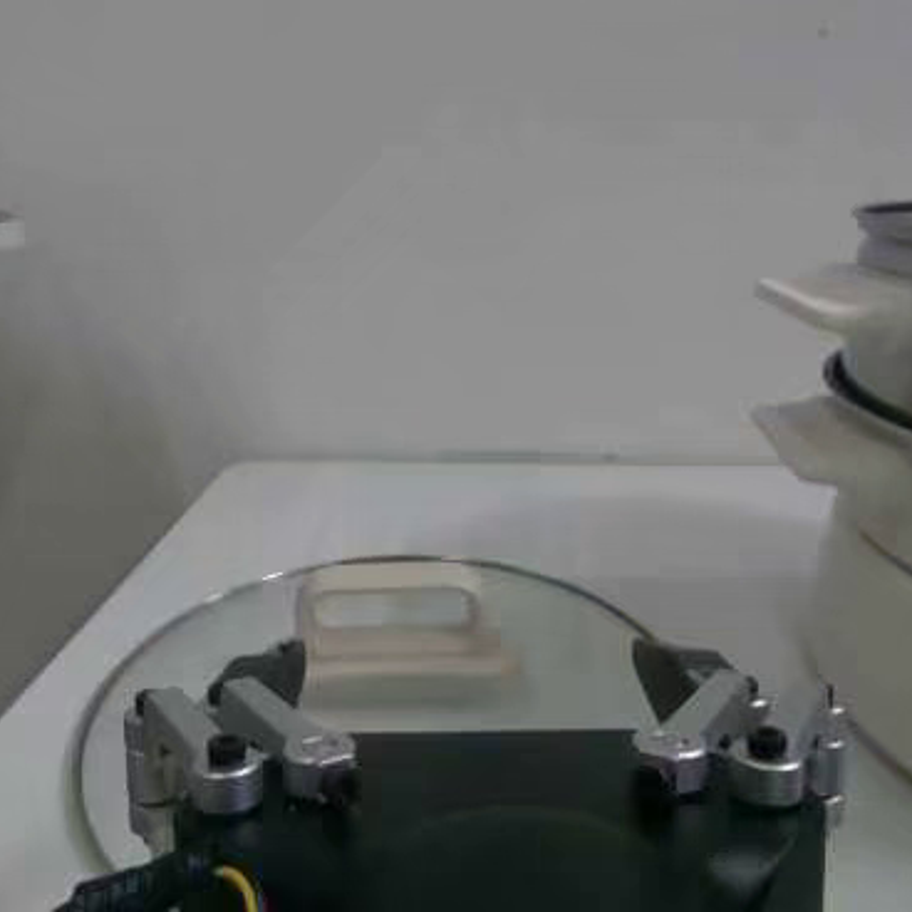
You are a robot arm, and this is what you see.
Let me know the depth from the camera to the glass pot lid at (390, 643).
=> The camera is 366 mm from the glass pot lid at (390, 643).
